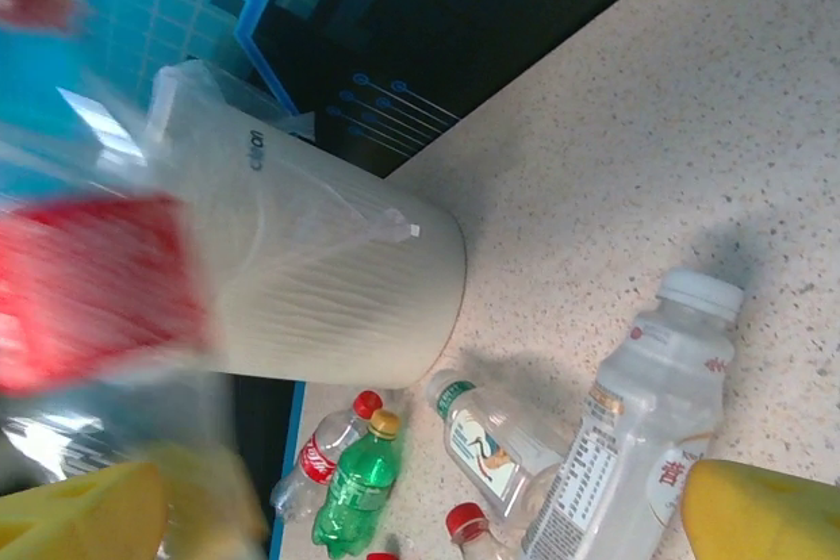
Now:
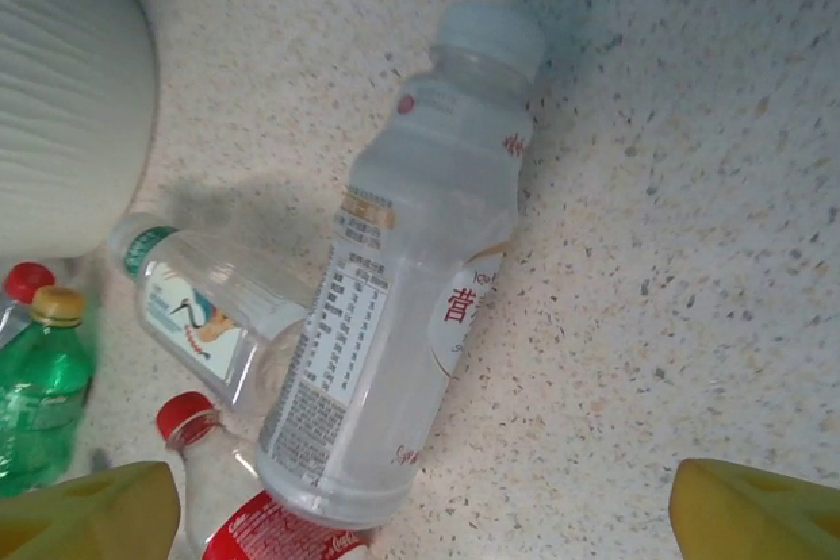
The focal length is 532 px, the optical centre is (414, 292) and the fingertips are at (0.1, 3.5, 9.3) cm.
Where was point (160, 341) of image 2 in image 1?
[457, 462]
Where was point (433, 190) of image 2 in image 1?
[652, 393]
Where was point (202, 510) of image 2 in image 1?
out of view
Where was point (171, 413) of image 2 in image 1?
[456, 515]
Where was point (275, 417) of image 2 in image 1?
[534, 530]
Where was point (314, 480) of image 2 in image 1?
out of view
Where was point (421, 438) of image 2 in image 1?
out of view
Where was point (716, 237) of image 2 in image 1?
out of view
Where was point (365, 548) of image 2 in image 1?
out of view
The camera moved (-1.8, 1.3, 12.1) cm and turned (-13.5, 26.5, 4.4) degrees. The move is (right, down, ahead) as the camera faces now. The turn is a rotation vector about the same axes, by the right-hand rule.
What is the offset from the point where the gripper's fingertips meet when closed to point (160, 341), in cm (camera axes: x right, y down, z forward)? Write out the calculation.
Match in image 1: (457, 462)
Lens distortion: too large to triangulate
Depth ≈ 26.3 cm
Right of the camera ≈ -12.7 cm
Down from the camera ≈ 2.5 cm
From the fingertips = (right, down, depth) - fingertips = (-12.7, 2.5, 26.3) - (0.1, 3.5, 9.3) = (-12.8, -1.0, 17.0) cm
Between the fingers? no
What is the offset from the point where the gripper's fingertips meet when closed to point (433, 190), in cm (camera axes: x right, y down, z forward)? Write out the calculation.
Match in image 1: (652, 393)
Lens distortion: small
With the camera's turn undone = (652, 393) rotated by (13.5, -26.5, -4.4) degrees = (391, 254)
Shift in y = 254 - 190 = 64 px
Pixels from centre = 254 - 292 = -38 px
Depth = (focal length · move down - pixels from centre · move ahead) / shift = (532 · 1.3 - (-38) · 12.1) / 64 = (691.6 - (-459.8)) / 64 = 1151.4 / 64 = 18.0 cm
Right of the camera = (x - centre x) · depth / focal length = (433 - 414) · 18.0 / 532 = 0.6 cm
Down from the camera = (y - centre y) · depth / focal length = (190 - 292) · 18.0 / 532 = -3.5 cm
From the fingertips = (right, down, depth) - fingertips = (0.6, -3.5, 18.0) - (0.1, 3.5, 9.3) = (0.5, -7.0, 8.7) cm
Between the fingers? no
